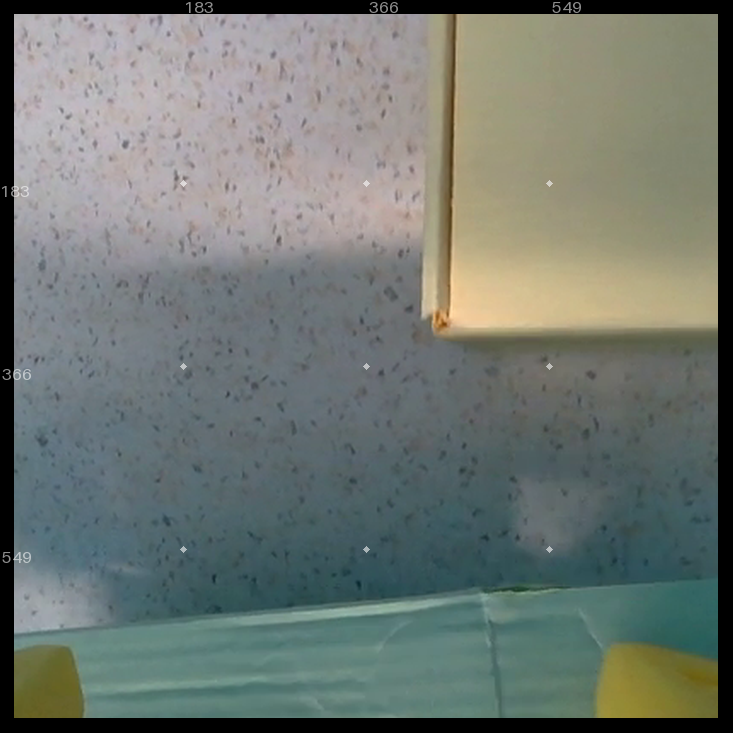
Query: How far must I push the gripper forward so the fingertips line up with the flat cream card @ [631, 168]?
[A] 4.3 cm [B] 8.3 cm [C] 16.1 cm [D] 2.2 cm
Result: B
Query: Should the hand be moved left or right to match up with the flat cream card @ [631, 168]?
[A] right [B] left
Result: A
